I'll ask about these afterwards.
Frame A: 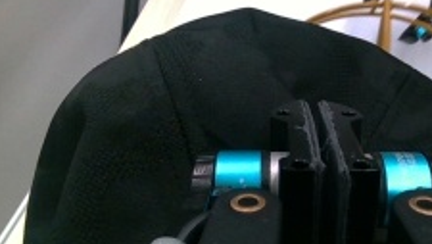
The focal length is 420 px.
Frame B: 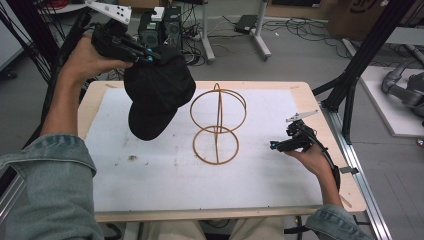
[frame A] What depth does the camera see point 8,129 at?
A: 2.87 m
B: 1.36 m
B: 1.36 m
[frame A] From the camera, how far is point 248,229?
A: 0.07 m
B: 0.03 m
A: 0.07 m
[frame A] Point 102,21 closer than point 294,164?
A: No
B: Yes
A: No
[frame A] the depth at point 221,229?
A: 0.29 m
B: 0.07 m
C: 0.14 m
B: 0.07 m
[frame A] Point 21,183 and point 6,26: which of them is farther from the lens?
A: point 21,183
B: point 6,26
B: point 6,26
